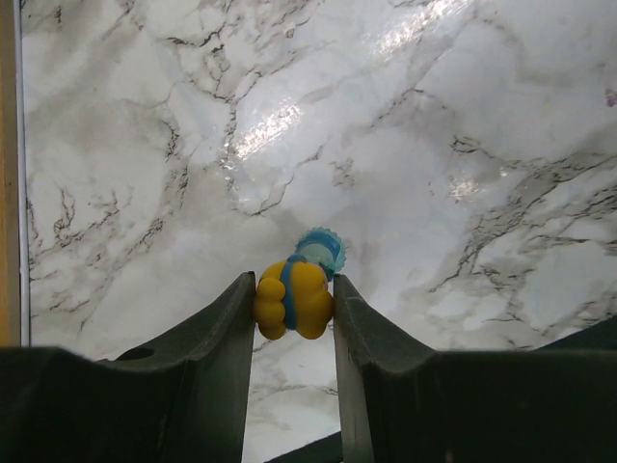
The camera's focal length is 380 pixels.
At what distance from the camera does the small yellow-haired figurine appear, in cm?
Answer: 13.4 cm
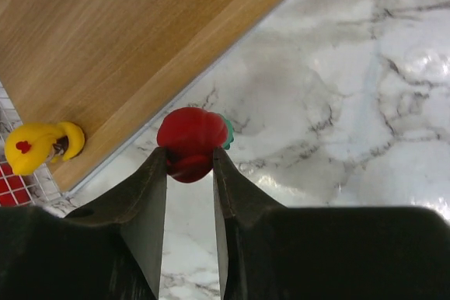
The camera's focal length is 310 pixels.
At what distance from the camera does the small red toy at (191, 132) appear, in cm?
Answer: 14.3 cm
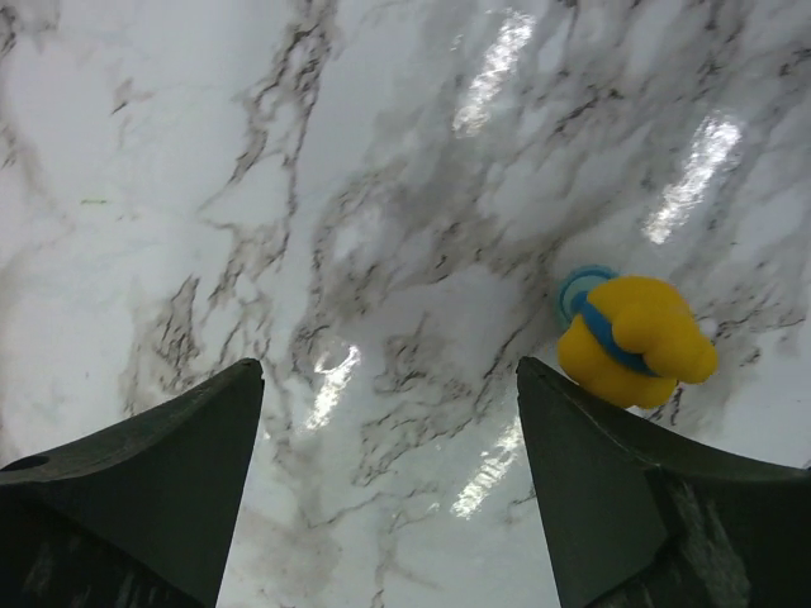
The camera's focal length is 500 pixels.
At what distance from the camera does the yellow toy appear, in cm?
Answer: 11.2 cm
